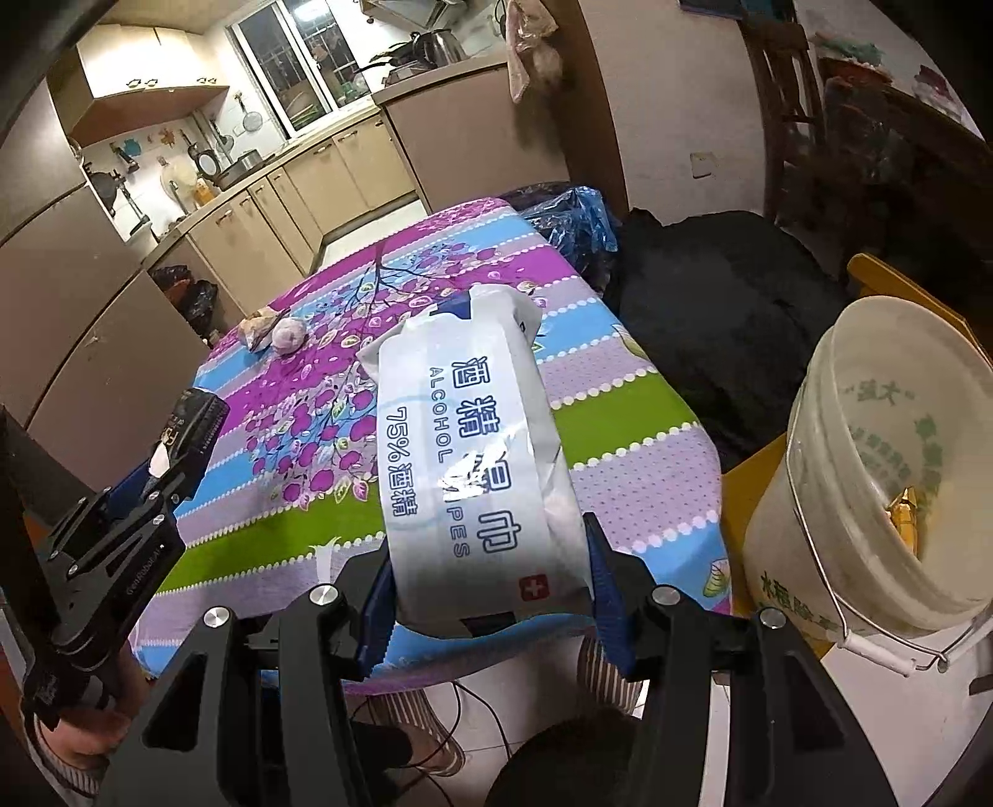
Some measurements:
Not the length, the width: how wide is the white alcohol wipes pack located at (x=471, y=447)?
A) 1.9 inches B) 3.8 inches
A

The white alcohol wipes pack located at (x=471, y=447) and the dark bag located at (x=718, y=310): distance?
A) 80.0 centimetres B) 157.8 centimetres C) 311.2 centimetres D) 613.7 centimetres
A

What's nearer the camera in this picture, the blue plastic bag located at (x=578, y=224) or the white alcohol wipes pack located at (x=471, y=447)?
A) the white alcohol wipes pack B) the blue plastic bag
A

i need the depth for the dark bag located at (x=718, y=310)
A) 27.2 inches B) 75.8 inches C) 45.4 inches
A

